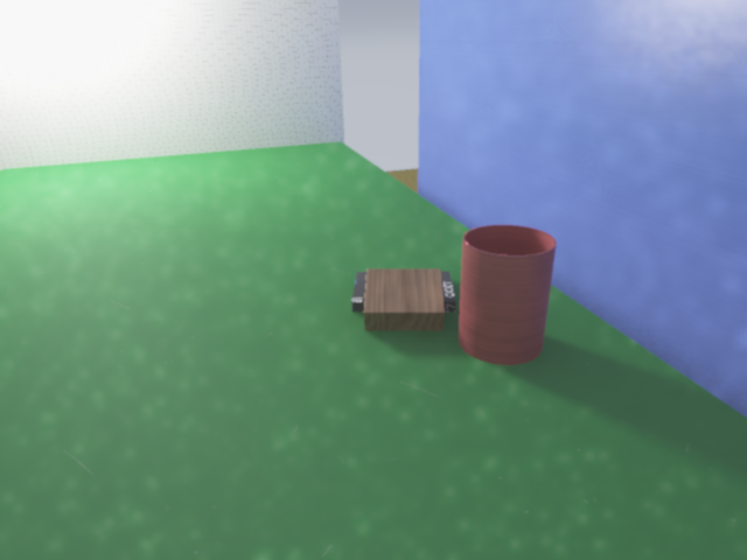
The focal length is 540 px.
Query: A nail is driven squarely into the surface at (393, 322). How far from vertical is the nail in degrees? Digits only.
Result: 73
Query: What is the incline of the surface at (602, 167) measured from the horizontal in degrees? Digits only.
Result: 90
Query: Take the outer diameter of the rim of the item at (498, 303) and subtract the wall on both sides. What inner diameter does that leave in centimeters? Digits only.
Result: 9
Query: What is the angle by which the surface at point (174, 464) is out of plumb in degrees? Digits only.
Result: 90
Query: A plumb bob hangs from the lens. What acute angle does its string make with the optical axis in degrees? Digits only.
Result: 65
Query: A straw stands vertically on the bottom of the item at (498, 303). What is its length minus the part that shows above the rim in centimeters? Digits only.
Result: 13
